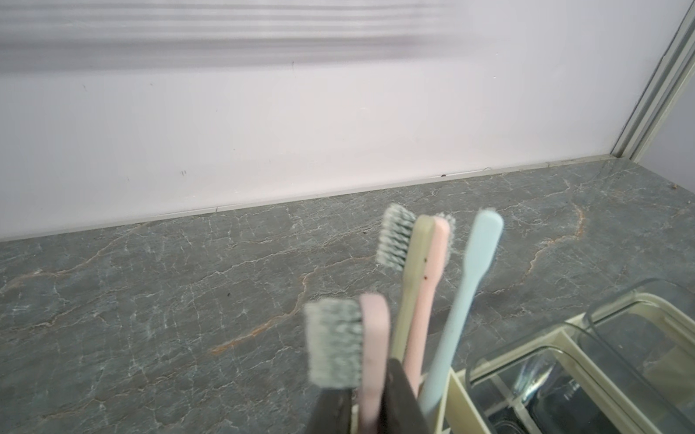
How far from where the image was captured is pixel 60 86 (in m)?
0.32

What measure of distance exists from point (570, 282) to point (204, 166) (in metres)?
0.46

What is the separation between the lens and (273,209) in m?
0.41

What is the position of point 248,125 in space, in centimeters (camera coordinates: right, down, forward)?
(-12.8, -11.3, 38.9)

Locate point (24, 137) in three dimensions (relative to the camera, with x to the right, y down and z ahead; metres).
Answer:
(-0.358, -0.084, 0.342)

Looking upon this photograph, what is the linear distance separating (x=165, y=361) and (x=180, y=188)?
232mm

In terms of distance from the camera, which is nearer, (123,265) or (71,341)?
(71,341)

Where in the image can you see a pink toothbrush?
(374,338)

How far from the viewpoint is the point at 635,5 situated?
16.42 inches

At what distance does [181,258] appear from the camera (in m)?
0.34

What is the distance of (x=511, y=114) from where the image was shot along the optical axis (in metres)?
0.47

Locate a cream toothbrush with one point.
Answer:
[414,262]

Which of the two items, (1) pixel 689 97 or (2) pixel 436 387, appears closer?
(2) pixel 436 387

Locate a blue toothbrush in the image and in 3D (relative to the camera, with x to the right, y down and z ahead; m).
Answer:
[480, 262], at (0.050, 0.016, 0.109)

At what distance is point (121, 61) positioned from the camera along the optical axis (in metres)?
0.32

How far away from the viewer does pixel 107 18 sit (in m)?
0.30

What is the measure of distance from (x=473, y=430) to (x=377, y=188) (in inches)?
13.72

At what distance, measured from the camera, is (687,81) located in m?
0.47

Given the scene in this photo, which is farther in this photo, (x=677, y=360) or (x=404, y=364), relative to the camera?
(x=677, y=360)

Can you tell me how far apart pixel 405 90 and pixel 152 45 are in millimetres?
305
